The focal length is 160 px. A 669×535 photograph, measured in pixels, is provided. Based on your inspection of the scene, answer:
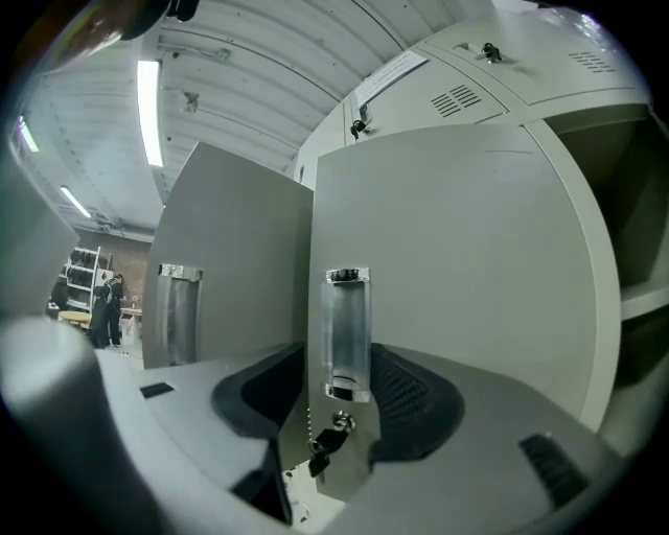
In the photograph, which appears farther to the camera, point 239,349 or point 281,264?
point 281,264

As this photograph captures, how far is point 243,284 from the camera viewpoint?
146 mm

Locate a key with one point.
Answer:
[326,440]

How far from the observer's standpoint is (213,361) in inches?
4.38

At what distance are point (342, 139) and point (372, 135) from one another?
0.401 feet

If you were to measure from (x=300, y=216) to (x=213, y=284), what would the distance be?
138 millimetres

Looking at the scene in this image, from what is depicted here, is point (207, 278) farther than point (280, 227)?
No

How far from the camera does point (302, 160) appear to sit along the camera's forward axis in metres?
0.54

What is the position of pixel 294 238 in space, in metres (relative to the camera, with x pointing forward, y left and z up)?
(0.200, 0.058, 0.038)

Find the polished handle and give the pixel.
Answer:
(346, 332)

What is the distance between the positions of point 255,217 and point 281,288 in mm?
88

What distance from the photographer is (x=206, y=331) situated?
0.11m

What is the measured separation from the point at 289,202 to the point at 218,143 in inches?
86.93

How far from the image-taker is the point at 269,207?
17.9cm

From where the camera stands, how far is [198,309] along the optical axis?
11.2cm

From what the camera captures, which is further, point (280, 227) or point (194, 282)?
point (280, 227)

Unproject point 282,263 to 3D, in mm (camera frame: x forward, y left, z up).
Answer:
(183, 67, 4)

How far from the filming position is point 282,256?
18.4 centimetres

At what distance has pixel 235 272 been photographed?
143 millimetres
